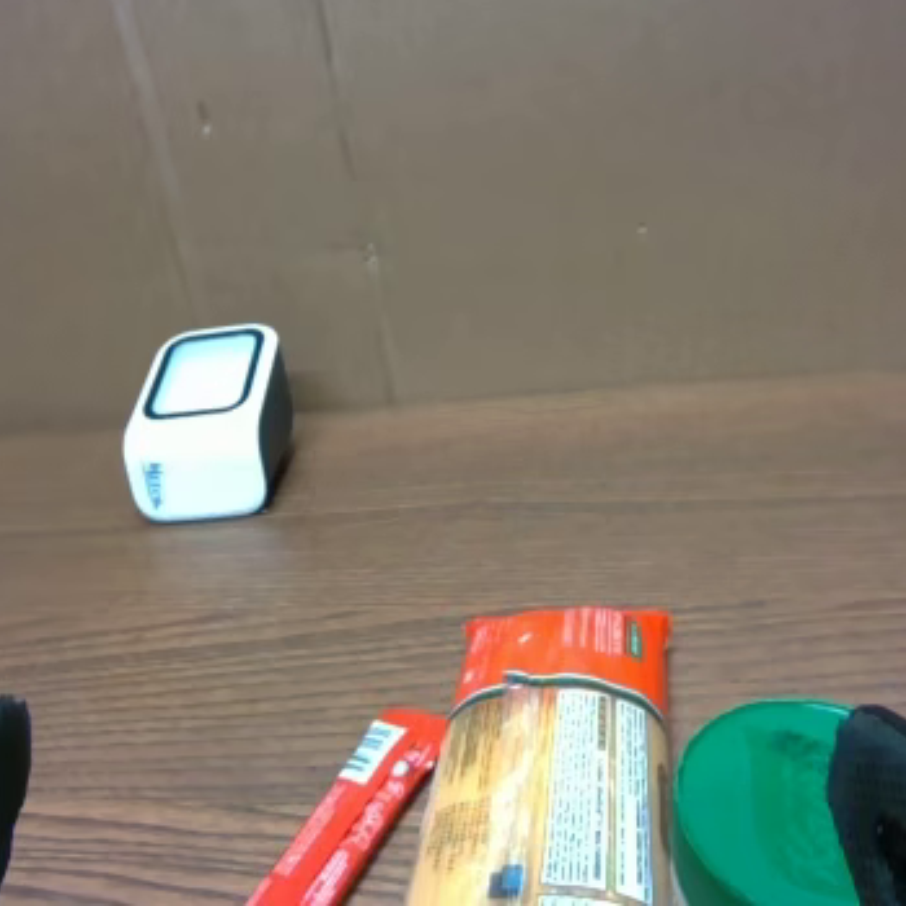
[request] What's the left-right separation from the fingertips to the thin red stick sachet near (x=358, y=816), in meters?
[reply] left by 0.027 m
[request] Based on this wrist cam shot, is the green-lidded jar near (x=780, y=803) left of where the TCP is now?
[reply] no
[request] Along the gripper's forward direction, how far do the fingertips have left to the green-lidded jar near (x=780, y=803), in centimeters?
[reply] 6.8 cm
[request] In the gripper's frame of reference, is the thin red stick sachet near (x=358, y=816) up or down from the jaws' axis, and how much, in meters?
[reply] down by 0.175 m
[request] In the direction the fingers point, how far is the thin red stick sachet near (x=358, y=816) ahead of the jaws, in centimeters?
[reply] 14.2 cm
